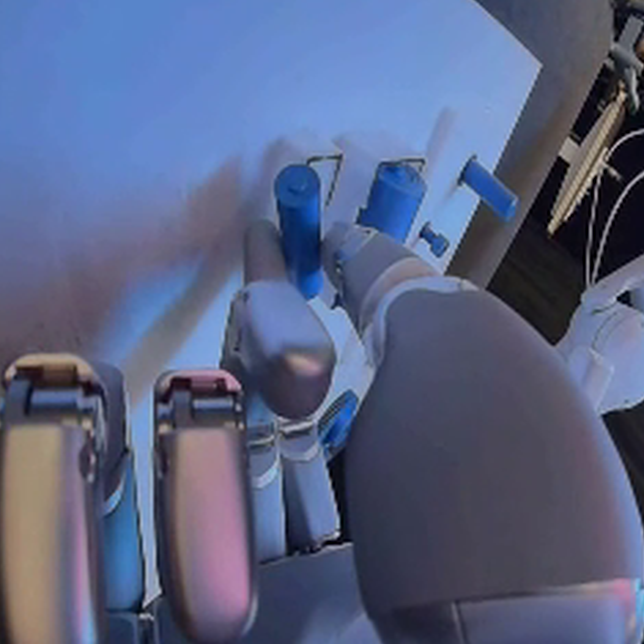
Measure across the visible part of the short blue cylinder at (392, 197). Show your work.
True size ≈ 2.2 cm
Edge pixels: (370, 187), (418, 209)
Size in the image = √((418 − 370)² + (209 − 187)²) = 53 px
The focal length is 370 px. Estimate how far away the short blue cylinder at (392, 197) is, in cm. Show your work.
Depth = focal length × true size ÷ size in the image = 370 × 2.2 ÷ 53 = 15.4 cm
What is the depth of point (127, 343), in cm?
11.6
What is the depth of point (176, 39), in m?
0.075
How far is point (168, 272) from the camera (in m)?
0.115
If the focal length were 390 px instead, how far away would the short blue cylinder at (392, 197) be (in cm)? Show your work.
Depth = focal length × true size ÷ size in the image = 390 × 2.2 ÷ 53 = 16.2 cm
